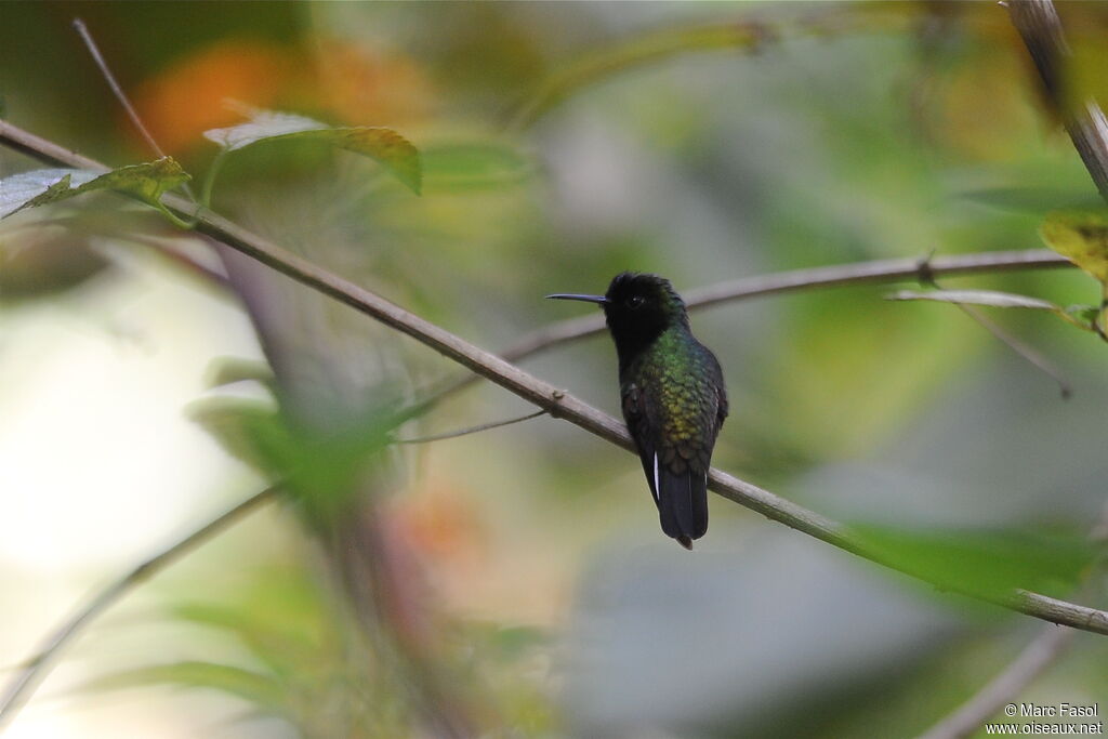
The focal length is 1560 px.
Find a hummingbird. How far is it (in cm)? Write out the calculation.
Pixel: (665, 396)
Edges: (637, 274), (699, 538)
Size in the image = sqrt((699 - 637)^2 + (538 - 274)^2) = 271 px
Physical size ≈ 6.4 cm
Distance = focal length * physical size / size in the image = 1560 * 6.4 / 271 = 36.8 cm
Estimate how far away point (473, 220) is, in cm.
45.7
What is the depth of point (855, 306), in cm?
45.1
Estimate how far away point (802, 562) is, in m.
0.364
